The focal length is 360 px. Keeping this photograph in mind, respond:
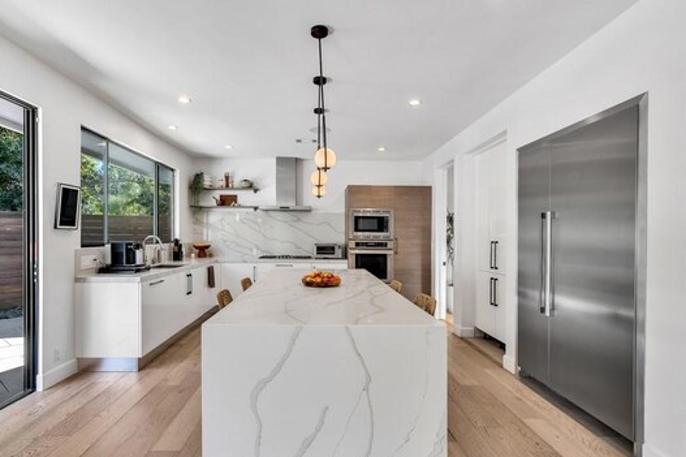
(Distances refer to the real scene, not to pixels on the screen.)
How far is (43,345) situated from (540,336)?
12.8 ft

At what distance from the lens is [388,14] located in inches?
82.9

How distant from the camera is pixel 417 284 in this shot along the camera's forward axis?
542 centimetres

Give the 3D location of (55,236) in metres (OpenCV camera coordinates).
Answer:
(-2.36, 0.06, 2.75)

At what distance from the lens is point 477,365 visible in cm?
353

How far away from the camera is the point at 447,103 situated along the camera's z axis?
3.57 metres

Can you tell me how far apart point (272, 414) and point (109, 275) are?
2.36 metres

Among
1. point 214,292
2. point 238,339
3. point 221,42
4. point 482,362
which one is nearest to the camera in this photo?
point 238,339

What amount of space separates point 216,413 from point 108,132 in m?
3.18

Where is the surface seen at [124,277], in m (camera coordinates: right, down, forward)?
(-1.97, 0.44, 3.05)

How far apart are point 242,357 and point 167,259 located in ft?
12.3

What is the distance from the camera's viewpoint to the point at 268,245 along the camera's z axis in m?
5.90

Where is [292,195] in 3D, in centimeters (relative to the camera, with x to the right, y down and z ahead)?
(-84, -52, 574)

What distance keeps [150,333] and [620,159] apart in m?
3.85

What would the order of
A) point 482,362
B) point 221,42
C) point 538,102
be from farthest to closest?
point 482,362
point 538,102
point 221,42

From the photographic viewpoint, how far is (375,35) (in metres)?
2.32

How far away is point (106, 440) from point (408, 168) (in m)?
5.36

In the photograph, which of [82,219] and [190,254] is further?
[190,254]

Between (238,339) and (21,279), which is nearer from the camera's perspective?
(238,339)

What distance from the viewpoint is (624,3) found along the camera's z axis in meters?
2.12

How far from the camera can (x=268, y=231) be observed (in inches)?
233

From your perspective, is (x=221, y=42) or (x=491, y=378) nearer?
(x=221, y=42)

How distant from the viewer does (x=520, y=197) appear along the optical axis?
126 inches
